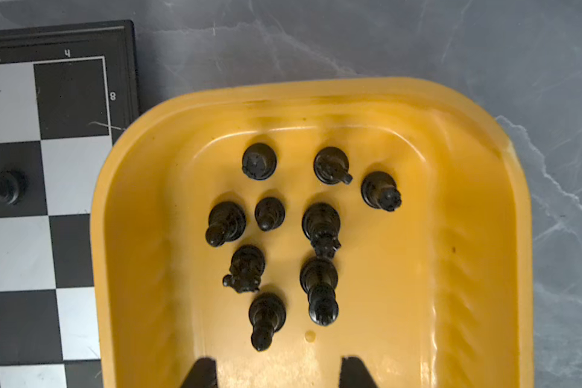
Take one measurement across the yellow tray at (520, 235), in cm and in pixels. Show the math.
Physical size ≈ 16.2 cm
Edges: (96, 303), (533, 298)
Size in pixels = sqrt((533 - 96)^2 + (303 - 298)^2) = 437 px
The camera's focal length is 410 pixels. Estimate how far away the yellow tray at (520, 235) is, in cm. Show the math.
Distance = focal length * physical size / size in pixels = 410 * 16.2 / 437 = 15.2 cm
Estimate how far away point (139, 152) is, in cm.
16.1
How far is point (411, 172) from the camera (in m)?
0.208
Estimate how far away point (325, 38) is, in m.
0.209
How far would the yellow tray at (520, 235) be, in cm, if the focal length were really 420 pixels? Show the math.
Distance = focal length * physical size / size in pixels = 420 * 16.2 / 437 = 15.6 cm
